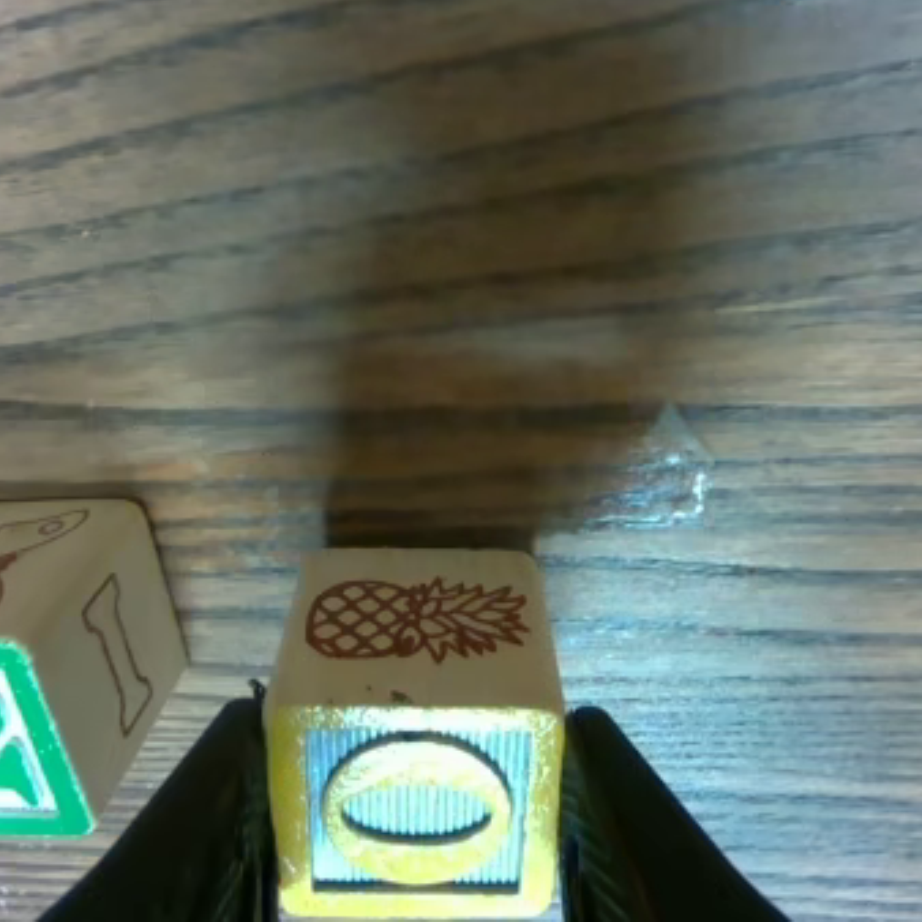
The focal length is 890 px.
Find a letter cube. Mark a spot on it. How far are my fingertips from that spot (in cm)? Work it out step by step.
Where the fingertips would meet: at (443, 752), depth ≈ 9.5 cm
Letter cube: at (413, 702), depth ≈ 8.3 cm
Ahead = object depth − fingertip depth = 8.3 − 9.5 = -1.2 cm
Right of the fingertips ≈ -0.3 cm
Down from the fingertips ≈ -0.9 cm
Straight-line distance = √(ahead² + right² + down²) = √((-1.2)² + (-0.3)² + (-0.9)²) = 1.5 cm
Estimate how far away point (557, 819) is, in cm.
8.5
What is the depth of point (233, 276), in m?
0.107
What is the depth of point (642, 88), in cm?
9.3
